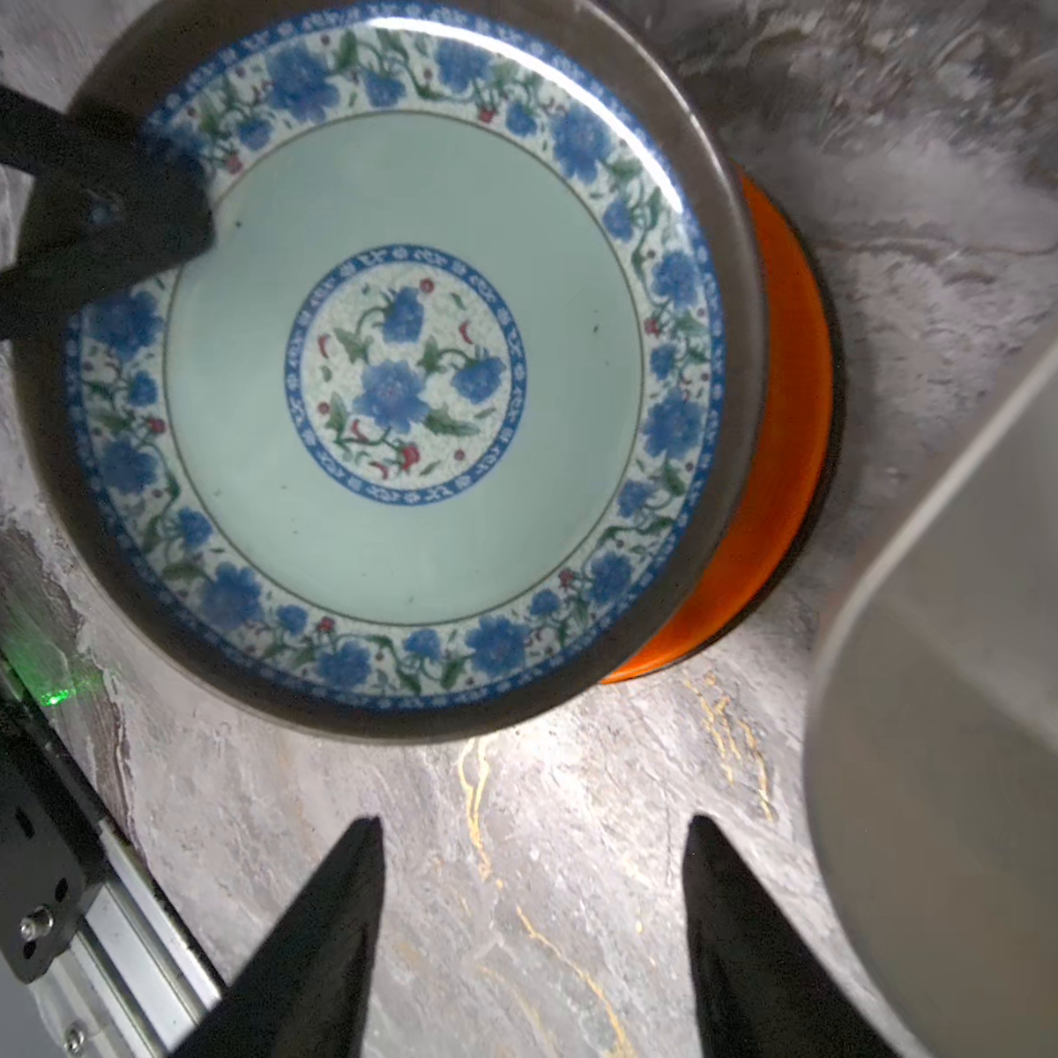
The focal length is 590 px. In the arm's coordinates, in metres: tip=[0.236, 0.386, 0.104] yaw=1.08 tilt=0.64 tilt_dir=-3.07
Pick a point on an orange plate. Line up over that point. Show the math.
Orange plate: at (792, 446)
Going straight down, the gripper lands at: (638, 706)
Error right in the image ≈ 0.045 m
Error up in the image ≈ 0.069 m
Image right, in the arm's axes = (cos(yaw), sin(yaw)) = (cos(1.08), sin(1.08)) = (0.471, 0.882)
Image up, in the arm's axes = (-sin(yaw), cos(yaw)) = (-0.882, 0.471)
Move = error right * image right + error up * image up = 0.045 * (0.471, 0.882) + 0.069 * (-0.882, 0.471) = (-0.040, 0.072) m
Target = tip + move = (0.236, 0.386) + (-0.040, 0.072) = (0.196, 0.458) m
Distance to move = sqrt((-0.040)^2 + 0.072^2) = 0.082 m
Lined up before moving (within 0.02 m)? 0.082 >= 0.02, so no
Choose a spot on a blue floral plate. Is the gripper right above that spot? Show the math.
Blue floral plate: at (404, 431)
Going straight down, the gripper lands at: (638, 706)
Error right in the image ≈ -0.038 m
Error up in the image ≈ 0.071 m
Image right, in the arm's axes = (cos(yaw), sin(yaw)) = (cos(1.08), sin(1.08)) = (0.471, 0.882)
Image up, in the arm's axes = (-sin(yaw), cos(yaw)) = (-0.882, 0.471)
Move = error right * image right + error up * image up = -0.038 * (0.471, 0.882) + 0.071 * (-0.882, 0.471) = (-0.081, 0.000) m
Target = tip + move = (0.236, 0.386) + (-0.081, 0.000) = (0.155, 0.386) m
Distance to move = sqrt((-0.081)^2 + 0.000^2) = 0.081 m
Lined up (within 0.02 m)? 0.081 >= 0.02, so no
